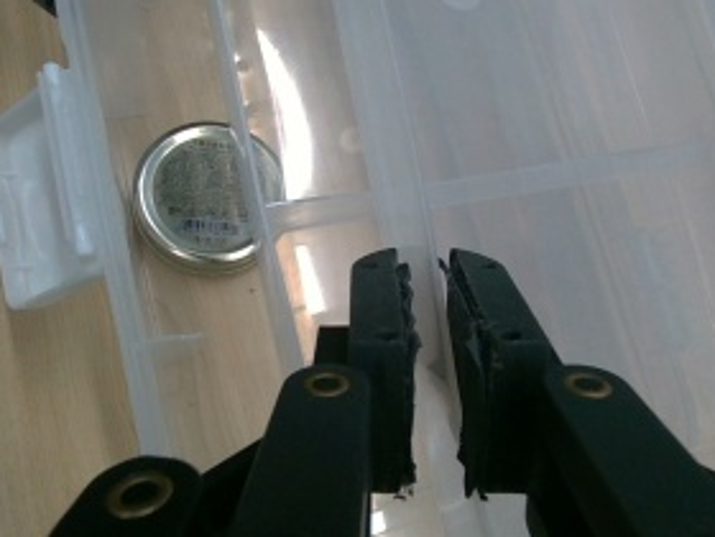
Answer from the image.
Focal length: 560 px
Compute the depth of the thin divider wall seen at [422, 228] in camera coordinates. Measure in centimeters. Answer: 14.3 cm
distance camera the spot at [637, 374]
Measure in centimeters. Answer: 18.4 cm
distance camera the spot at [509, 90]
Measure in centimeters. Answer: 18.8 cm
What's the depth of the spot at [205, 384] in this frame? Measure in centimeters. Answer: 25.6 cm
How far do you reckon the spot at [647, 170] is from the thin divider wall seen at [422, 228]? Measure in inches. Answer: 4.1 in
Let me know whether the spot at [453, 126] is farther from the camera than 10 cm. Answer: Yes
